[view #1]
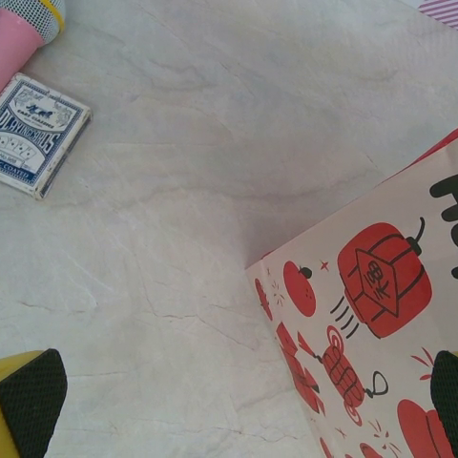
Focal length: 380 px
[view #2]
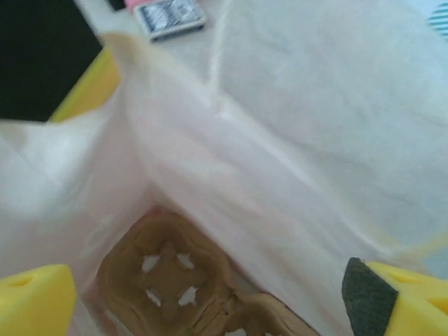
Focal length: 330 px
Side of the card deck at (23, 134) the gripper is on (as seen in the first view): right
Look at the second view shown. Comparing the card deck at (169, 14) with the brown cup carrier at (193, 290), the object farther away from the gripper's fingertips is the card deck.
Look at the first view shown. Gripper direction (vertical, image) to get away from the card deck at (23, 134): down.
